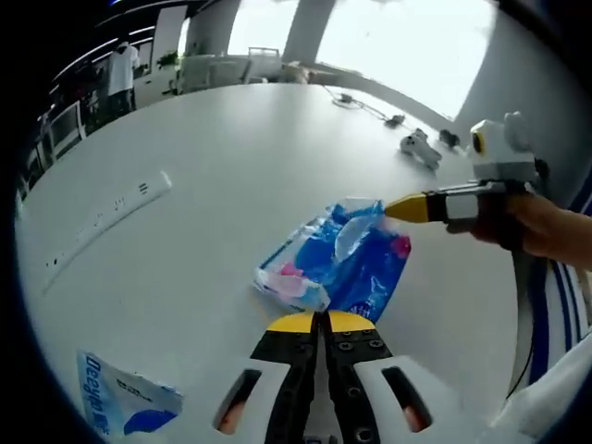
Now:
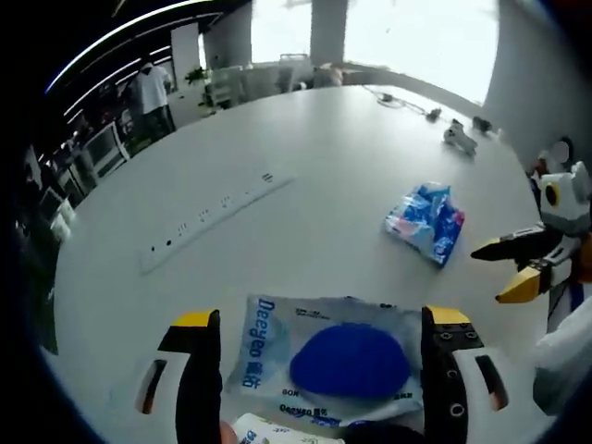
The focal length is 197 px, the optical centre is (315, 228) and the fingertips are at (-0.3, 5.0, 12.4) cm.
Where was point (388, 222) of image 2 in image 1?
[261, 275]
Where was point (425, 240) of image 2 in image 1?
[313, 305]
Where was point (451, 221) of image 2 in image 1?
[388, 254]
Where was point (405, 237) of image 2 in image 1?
[286, 299]
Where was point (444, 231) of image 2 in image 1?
[368, 277]
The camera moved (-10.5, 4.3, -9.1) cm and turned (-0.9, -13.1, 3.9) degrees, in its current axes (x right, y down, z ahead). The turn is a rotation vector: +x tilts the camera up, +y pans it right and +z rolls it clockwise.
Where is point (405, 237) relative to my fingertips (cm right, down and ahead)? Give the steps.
Match in image 1: (286, 299)
Lens distortion: too large to triangulate
Estimated depth: about 23.2 cm
Right of the camera: about 11.5 cm
Down from the camera: about 1.2 cm
From the fingertips = (right, down, depth) - fingertips = (11.5, 1.2, 23.2) - (-0.3, 5.0, 12.4) = (11.8, -3.8, 10.8) cm
Is that point where the fingertips would close? no
